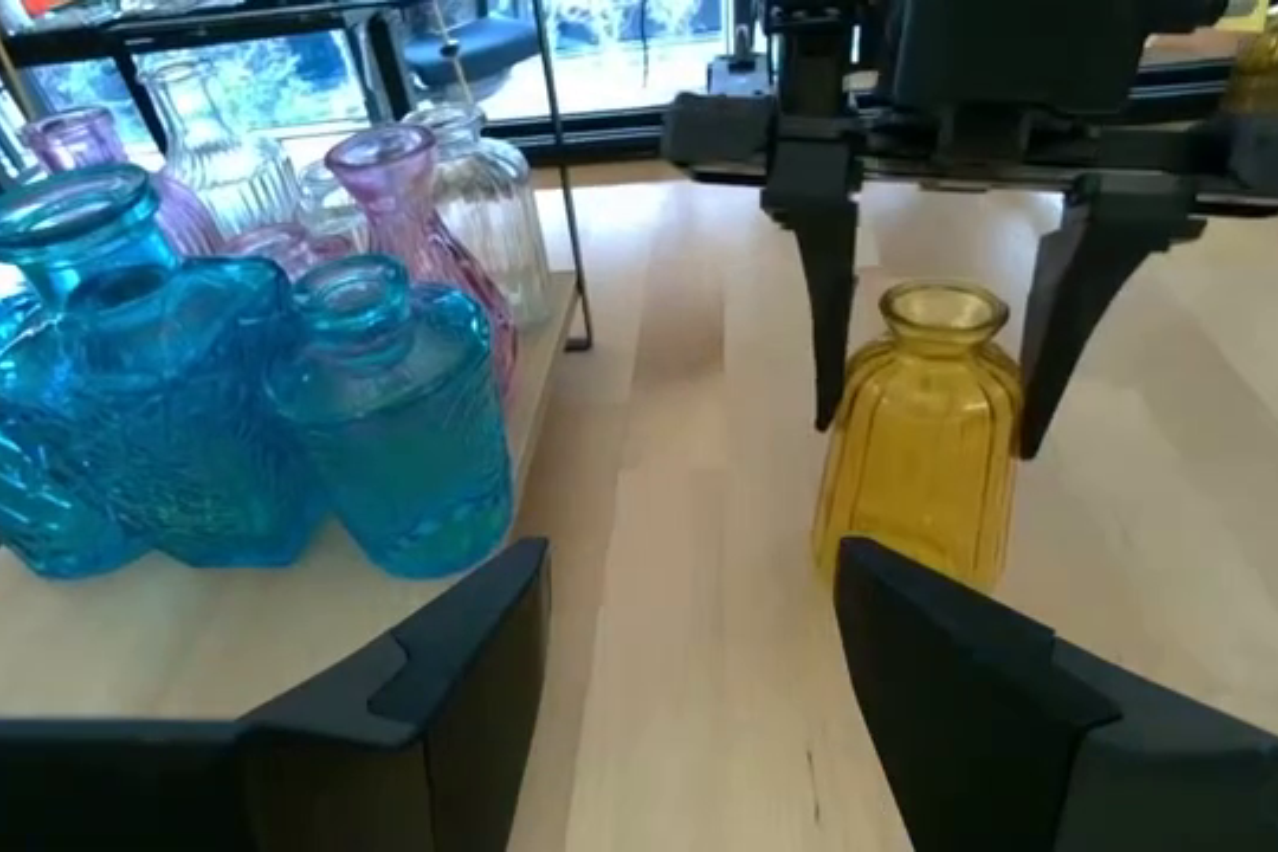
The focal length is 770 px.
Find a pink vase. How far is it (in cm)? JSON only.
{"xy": [379, 162], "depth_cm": 24.2}
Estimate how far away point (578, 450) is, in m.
0.358
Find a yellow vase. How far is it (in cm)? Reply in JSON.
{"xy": [914, 493], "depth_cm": 24.2}
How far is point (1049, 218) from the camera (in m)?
0.473
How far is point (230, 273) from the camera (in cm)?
22.2
